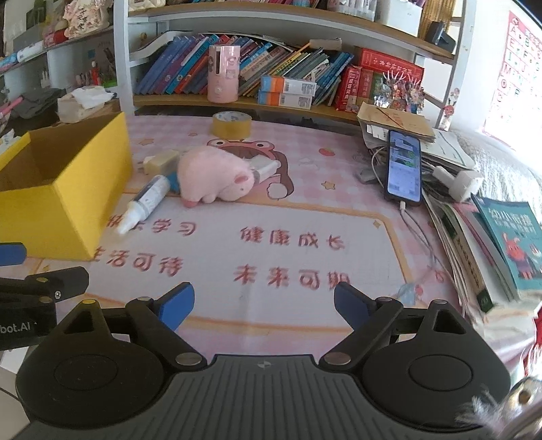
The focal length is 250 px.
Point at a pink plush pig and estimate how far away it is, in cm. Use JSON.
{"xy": [213, 181], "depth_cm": 33.0}
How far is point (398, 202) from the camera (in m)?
0.413
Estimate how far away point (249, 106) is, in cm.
62.9
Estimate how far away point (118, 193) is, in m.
0.352
